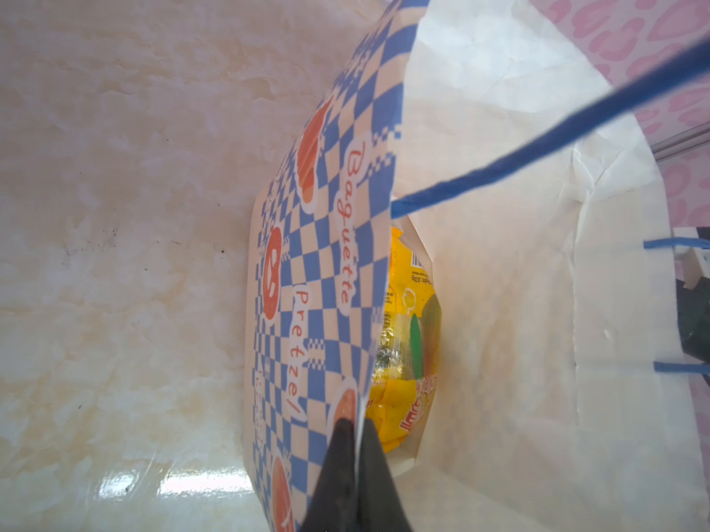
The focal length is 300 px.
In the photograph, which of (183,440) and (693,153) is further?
(693,153)

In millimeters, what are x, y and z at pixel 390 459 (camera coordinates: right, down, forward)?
(35, 181, 299)

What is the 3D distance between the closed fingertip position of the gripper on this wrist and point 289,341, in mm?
59

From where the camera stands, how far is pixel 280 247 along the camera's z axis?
0.16 metres

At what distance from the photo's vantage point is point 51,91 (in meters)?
0.28

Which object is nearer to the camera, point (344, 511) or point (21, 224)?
point (344, 511)

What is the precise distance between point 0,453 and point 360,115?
0.36 metres

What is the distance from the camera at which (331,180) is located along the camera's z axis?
0.363 feet

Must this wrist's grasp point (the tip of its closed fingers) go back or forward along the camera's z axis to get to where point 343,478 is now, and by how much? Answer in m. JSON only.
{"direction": "back", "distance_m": 0.026}

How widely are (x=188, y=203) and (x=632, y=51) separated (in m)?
0.75

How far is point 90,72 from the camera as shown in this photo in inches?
11.66

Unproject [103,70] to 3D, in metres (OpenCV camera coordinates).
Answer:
(-0.257, -0.187, 0.301)

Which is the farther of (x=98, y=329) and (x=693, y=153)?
(x=693, y=153)

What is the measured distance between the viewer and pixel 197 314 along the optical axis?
0.30 metres

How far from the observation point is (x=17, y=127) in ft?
0.87

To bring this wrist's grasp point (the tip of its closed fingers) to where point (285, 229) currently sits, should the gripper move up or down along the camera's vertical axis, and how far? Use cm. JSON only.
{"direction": "up", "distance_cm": 6.8}

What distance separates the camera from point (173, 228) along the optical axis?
0.998 feet

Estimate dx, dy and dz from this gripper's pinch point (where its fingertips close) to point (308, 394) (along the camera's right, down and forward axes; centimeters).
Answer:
(-1.7, -0.2, 2.6)

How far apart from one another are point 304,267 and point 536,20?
5.49 inches

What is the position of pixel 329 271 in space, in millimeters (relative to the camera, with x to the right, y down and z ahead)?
(-10, 2, 110)

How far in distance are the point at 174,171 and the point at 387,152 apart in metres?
0.31

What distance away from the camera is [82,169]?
11.08 inches

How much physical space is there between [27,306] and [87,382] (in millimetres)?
78

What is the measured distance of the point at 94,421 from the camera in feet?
0.84

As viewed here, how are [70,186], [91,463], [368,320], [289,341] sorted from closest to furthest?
[368,320] < [289,341] < [91,463] < [70,186]

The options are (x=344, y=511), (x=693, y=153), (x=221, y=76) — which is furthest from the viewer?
(x=693, y=153)

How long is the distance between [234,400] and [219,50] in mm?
373
